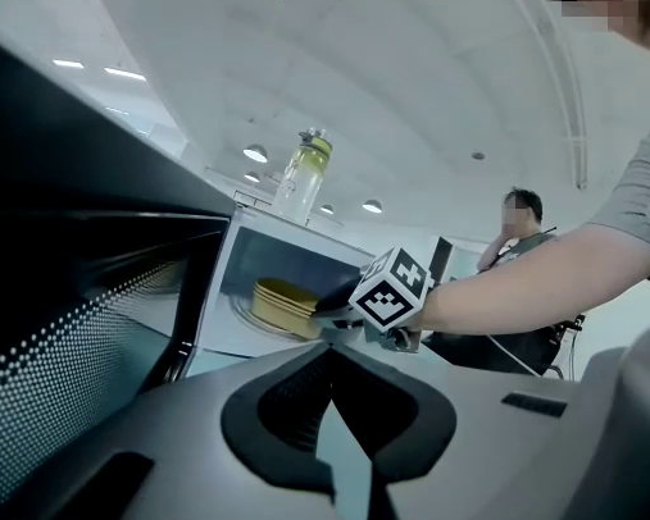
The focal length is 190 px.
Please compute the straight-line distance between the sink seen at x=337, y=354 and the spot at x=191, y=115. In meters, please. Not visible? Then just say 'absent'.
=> absent
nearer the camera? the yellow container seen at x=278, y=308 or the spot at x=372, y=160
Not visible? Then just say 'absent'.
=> The yellow container seen at x=278, y=308.
